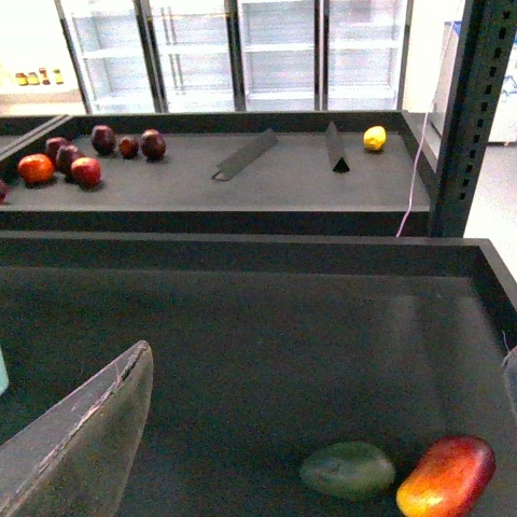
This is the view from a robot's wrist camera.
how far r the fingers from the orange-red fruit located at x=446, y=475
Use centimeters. 43.0
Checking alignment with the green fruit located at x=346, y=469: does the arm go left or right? right
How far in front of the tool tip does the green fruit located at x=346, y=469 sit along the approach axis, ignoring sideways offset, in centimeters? 21.2
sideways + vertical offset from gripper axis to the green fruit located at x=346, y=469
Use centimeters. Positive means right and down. (4.8, 35.2)
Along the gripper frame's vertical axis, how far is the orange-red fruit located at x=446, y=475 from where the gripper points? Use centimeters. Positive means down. 34.8
